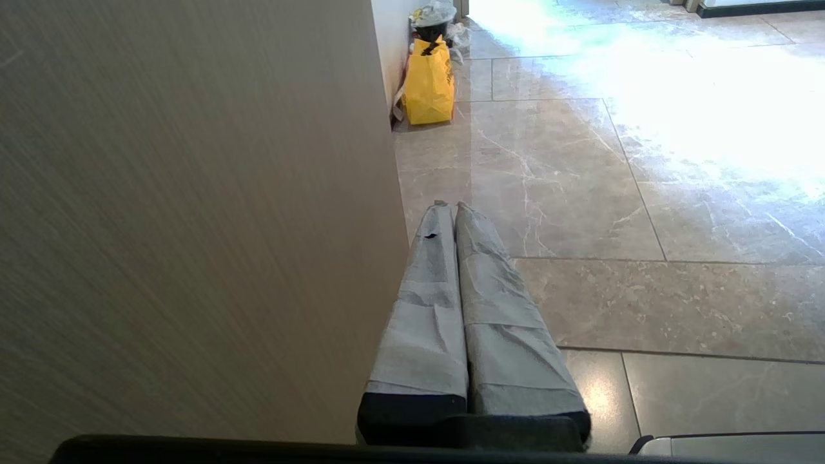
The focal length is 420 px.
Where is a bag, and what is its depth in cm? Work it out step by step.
Pixel: (428, 98)
Edge pixels: (428, 42), (428, 123)
Span in the image = 123 - 42 = 81 px
Real span ~ 27.6 cm
Depth = focal length * real span / span in the image = 420 * 27.6 / 81 = 143.1 cm
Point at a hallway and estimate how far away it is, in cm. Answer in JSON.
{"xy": [628, 145], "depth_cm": 134.3}
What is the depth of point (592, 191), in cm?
120.0
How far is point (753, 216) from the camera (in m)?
1.069
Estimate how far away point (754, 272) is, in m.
0.947
